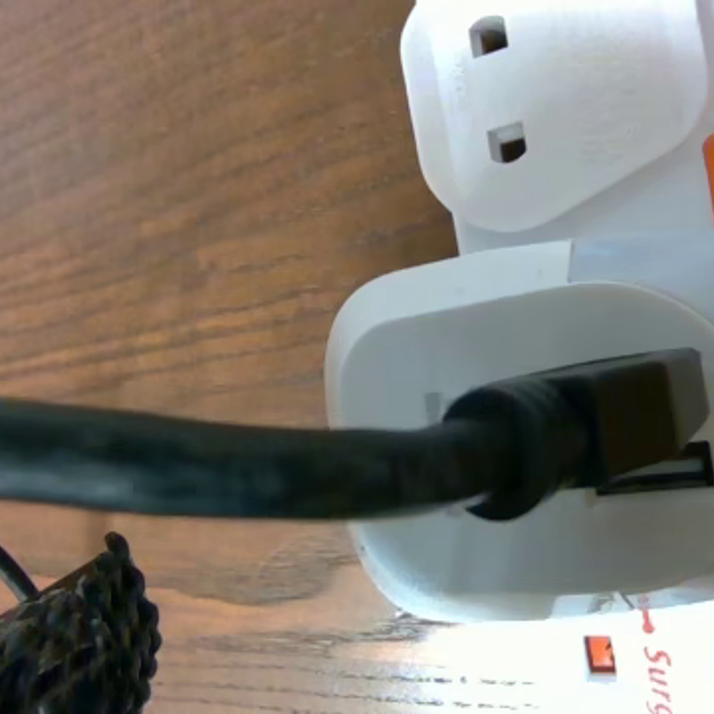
Distance of the white adapter at 461,324 from the lens in cm?
That's 7.9 centimeters.
Please state the horizontal and vertical adjustment that aligns the gripper's axis with the white adapter at 461,324. (Unit: cm)
Move the gripper 0.2 centimeters right and 4.2 centimeters up.
